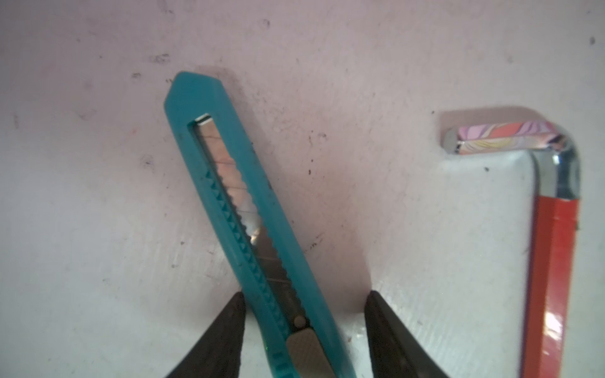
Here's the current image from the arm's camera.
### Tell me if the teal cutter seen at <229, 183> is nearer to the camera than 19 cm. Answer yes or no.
yes

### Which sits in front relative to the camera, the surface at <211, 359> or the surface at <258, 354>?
surface at <211, 359>

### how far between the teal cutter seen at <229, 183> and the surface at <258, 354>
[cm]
7.9

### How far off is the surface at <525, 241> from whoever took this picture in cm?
9.4

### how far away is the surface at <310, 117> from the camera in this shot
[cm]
8.6

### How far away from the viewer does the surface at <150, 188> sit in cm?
9.0

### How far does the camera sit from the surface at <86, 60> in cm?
8.3

